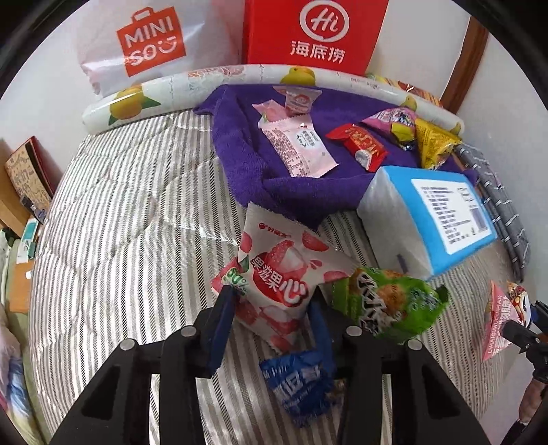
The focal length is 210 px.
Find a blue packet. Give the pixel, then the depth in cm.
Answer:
[298, 380], 9.7 cm

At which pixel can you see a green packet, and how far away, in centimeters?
(387,301), 10.4 centimeters

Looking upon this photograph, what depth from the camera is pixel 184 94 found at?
8.54 inches

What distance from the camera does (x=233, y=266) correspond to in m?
0.116

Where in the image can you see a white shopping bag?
(147, 45)

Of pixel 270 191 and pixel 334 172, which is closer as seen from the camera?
pixel 270 191

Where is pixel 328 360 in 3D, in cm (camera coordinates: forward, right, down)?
(6.9, 2.2, 4.7)

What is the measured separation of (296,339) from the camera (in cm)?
12.6

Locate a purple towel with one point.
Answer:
(247, 164)

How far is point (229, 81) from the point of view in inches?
8.72

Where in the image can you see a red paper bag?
(308, 34)

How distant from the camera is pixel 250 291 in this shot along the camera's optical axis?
110 mm

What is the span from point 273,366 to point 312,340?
0.111 feet

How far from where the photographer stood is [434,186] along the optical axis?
0.131 meters

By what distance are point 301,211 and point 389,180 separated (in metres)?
0.069

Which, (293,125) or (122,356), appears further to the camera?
(293,125)

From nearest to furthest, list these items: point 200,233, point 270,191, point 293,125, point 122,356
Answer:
1. point 122,356
2. point 270,191
3. point 200,233
4. point 293,125

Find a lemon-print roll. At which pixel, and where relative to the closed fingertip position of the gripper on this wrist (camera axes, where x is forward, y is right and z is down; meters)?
(154, 92), offset (0.068, -0.154, -0.227)

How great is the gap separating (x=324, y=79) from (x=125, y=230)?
325 mm

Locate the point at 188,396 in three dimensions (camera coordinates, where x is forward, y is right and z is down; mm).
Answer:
(46, -25, 48)

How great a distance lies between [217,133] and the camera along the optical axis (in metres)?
0.169

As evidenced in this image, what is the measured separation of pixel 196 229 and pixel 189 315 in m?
0.068

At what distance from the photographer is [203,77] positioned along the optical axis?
0.208 meters
